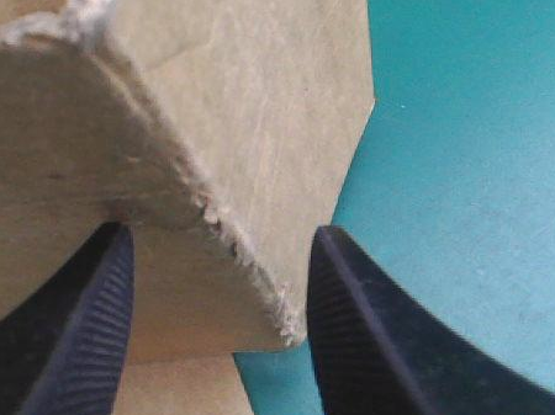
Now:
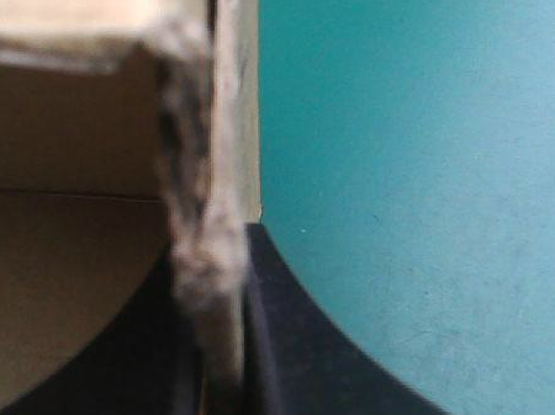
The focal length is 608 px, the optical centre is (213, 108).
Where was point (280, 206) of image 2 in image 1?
[396, 91]
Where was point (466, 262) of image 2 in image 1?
[535, 182]
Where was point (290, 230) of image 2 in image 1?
[397, 111]
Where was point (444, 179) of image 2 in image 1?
[545, 117]
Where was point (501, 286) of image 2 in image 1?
out of view
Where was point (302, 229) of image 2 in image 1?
[407, 113]
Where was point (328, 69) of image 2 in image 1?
[481, 1]
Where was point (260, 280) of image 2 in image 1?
on the gripper
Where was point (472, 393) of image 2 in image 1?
[498, 268]
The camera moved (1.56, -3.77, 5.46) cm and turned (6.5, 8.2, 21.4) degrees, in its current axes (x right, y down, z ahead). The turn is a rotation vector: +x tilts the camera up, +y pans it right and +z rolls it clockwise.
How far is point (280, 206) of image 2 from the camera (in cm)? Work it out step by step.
Same point in image 1: (396, 91)
Lens distortion: small
Corrected for the turn = (396, 91) rotated by (-6.5, -8.2, -21.4) degrees = (300, 110)
Disparity in y = 110 − 206 = -96 px
Pixels from centre = 110 − 108 = 2 px
Depth = (focal length × move down − pixels from centre × move ahead) ÷ disparity = (608 × (-3.77) − 2 × 5.46) ÷ (-96) = (-2292.16 − 10.92) ÷ (-96) = -2303.08 ÷ (-96) = 24.0 cm
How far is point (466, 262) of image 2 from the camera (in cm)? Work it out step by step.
Same point in image 1: (535, 182)
Lens distortion: small
Corrected for the turn = (535, 182) rotated by (-6.5, -8.2, -21.4) degrees = (451, 143)
Disparity in y = 143 − 262 = -119 px
Pixels from centre = 143 − 108 = 35 px
Depth = (focal length × move down − pixels from centre × move ahead) ÷ disparity = (608 × (-3.77) − 35 × 5.46) ÷ (-119) = (-2292.16 − 191.1) ÷ (-119) = -2483.26 ÷ (-119) = 20.9 cm
